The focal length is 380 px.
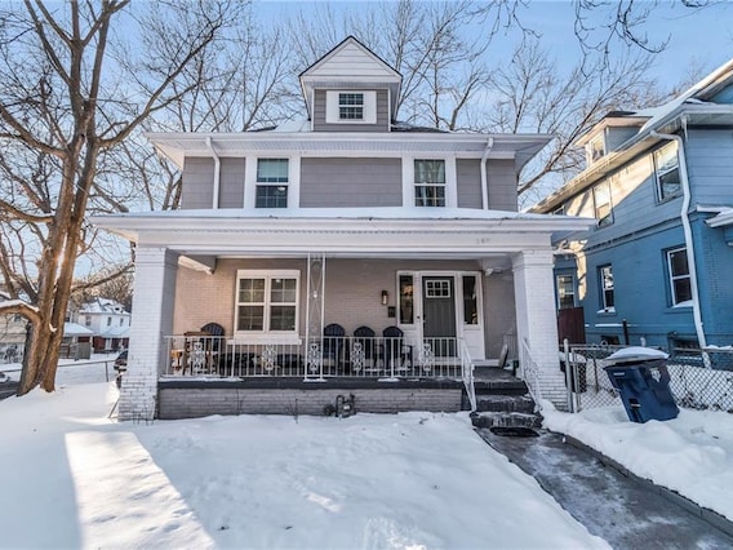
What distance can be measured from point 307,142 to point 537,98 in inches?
554

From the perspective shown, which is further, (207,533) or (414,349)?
(414,349)

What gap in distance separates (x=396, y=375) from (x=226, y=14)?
11.3 m

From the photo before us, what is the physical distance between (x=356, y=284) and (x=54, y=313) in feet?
25.6

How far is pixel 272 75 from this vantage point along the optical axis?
17633 mm

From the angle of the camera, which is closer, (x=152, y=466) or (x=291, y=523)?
(x=291, y=523)

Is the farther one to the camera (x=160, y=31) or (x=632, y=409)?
(x=160, y=31)

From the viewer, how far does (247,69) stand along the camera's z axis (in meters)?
17.0

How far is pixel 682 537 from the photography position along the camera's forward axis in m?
3.13

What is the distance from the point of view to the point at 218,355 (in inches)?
301

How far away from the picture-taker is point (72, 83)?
9293 mm

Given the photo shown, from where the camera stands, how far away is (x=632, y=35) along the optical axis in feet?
10.5

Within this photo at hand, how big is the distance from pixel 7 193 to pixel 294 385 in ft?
36.5

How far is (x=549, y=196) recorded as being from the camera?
1559 centimetres

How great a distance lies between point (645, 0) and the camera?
311 cm

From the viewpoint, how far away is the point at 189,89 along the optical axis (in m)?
10.7

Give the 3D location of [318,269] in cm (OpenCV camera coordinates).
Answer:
(-117, -14, 908)

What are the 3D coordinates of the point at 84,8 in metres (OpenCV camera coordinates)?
(-7.49, -7.08, 9.88)

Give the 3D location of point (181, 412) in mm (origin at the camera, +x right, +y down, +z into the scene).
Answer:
(-3325, 2466, 6718)

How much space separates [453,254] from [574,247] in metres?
8.86

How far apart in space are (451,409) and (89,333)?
31720mm

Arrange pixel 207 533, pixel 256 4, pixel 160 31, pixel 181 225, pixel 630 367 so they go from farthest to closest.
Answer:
1. pixel 160 31
2. pixel 256 4
3. pixel 181 225
4. pixel 630 367
5. pixel 207 533

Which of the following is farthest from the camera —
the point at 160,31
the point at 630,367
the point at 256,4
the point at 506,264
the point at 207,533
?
the point at 160,31
